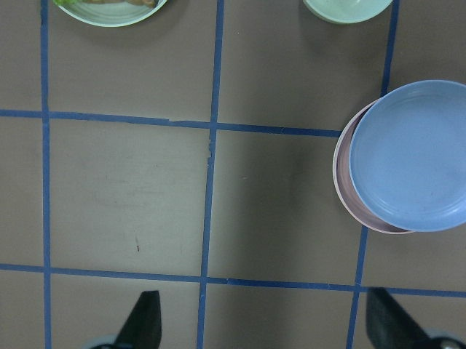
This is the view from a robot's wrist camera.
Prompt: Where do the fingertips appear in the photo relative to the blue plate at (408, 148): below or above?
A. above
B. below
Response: B

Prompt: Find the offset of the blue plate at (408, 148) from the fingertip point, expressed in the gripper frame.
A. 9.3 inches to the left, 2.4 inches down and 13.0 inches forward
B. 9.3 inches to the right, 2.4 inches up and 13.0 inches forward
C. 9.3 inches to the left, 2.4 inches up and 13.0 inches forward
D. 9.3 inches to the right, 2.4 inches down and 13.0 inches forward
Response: B

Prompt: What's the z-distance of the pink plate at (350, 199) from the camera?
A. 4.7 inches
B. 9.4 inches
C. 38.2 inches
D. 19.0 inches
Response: D

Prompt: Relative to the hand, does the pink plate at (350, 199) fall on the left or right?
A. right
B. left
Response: A

